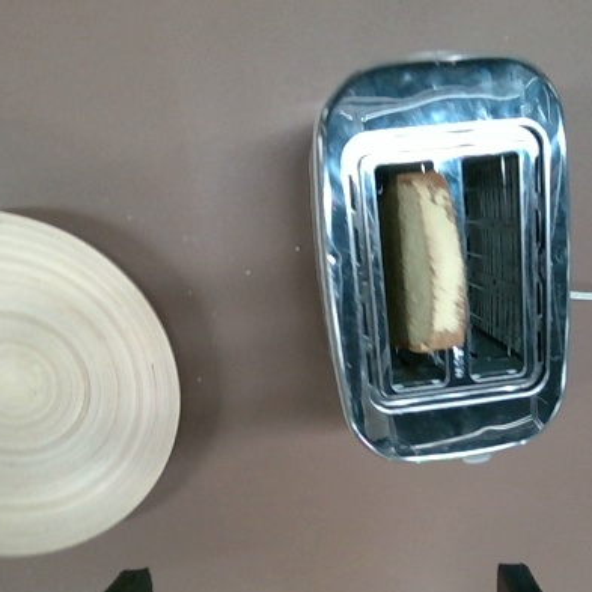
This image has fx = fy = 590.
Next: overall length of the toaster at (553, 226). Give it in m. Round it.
About 0.25 m.

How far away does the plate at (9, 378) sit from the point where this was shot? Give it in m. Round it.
Close to 0.50 m.

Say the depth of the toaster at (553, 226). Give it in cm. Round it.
It's 36 cm away.

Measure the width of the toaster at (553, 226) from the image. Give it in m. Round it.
Somewhere near 0.16 m.

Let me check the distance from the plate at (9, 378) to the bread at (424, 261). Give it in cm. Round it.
Close to 39 cm.

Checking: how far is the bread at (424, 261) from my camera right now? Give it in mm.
Its depth is about 323 mm.

